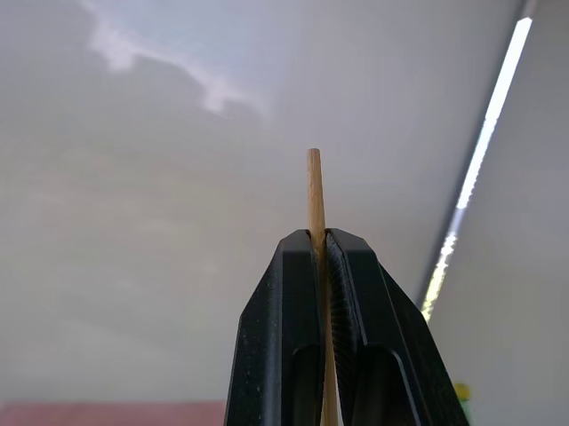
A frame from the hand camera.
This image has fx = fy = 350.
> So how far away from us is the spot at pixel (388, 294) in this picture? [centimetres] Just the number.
6.8
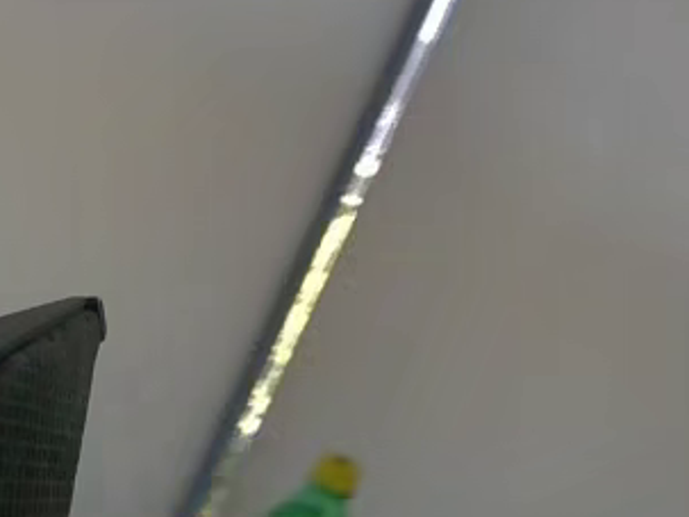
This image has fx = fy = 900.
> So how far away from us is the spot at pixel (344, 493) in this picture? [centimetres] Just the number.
62.6
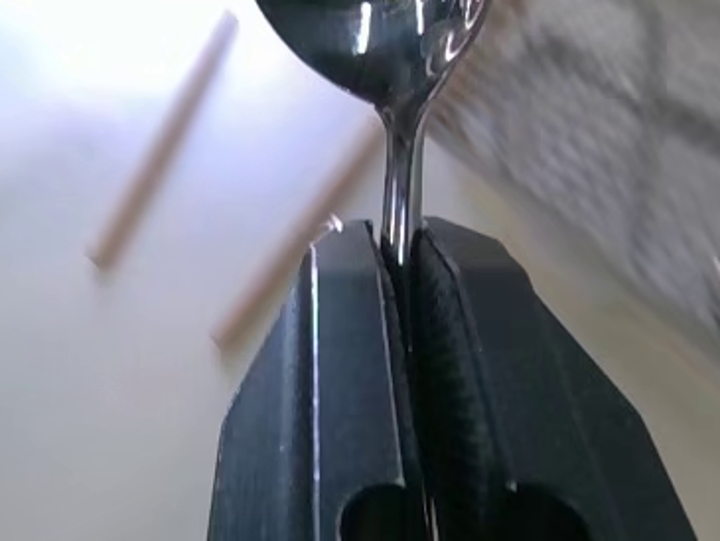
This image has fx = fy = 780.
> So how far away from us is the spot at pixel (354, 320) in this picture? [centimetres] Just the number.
7.4
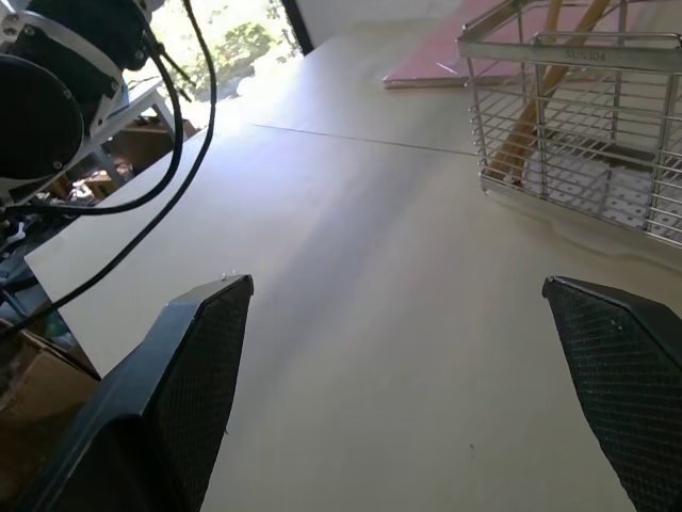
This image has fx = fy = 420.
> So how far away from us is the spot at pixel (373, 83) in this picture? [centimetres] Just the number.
64.6
